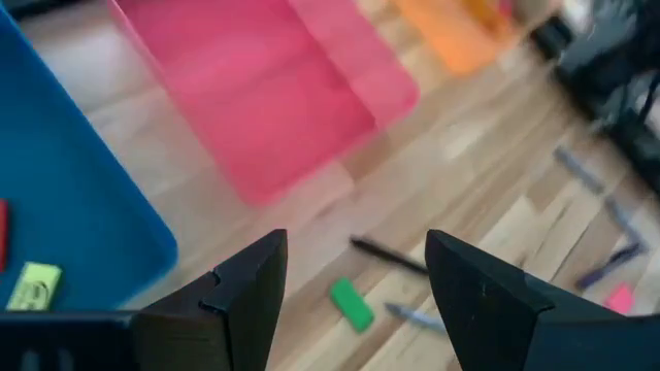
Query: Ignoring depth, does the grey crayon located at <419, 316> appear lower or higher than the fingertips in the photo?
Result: lower
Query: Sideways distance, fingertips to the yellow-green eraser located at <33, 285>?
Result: 0.217 m left
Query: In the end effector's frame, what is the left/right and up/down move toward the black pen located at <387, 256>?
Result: 0.042 m right and 0.116 m down
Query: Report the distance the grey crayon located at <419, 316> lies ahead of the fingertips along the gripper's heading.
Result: 0.158 m
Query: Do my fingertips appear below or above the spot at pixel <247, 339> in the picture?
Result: above
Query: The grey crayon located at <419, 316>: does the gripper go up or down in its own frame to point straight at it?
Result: down
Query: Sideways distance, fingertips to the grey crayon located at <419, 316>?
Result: 0.071 m right
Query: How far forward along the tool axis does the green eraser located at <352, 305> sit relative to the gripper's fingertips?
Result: 0.148 m
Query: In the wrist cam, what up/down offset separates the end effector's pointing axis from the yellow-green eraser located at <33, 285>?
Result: 0.086 m down
